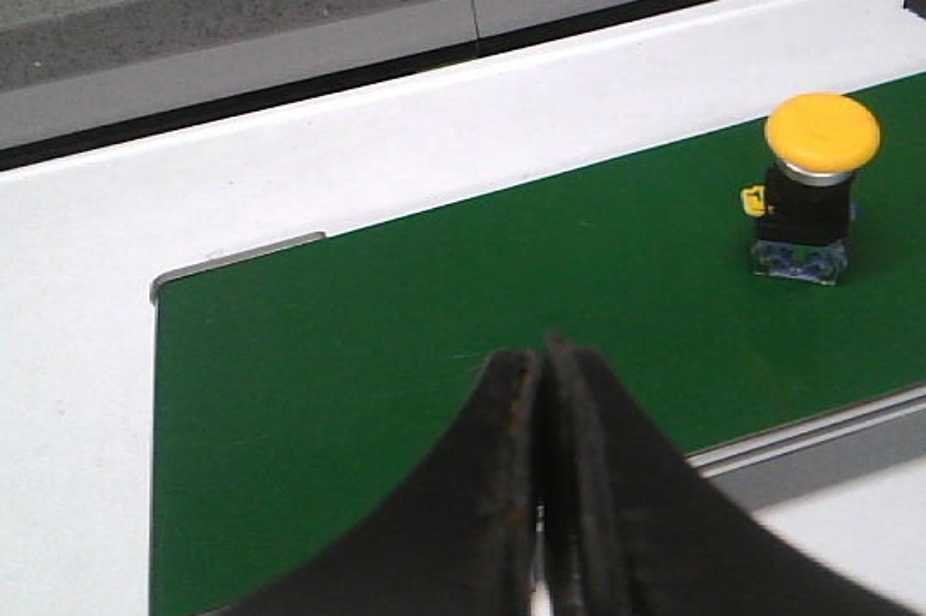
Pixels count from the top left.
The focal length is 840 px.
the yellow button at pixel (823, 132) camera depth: 29.5 cm
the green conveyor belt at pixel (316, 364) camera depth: 34.2 cm
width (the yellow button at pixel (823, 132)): 3.7 cm
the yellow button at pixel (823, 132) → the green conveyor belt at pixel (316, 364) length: 21.4 cm
